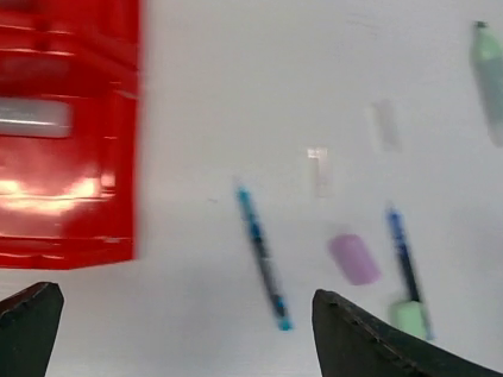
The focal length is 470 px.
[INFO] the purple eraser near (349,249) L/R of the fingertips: right
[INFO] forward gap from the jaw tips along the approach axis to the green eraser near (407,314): 11.3 centimeters
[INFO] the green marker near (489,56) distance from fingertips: 37.3 centimeters
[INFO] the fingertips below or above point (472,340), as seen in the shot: above
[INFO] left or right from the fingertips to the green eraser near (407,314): right
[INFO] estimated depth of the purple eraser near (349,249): 36.9 centimeters
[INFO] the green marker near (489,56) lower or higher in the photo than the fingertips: higher
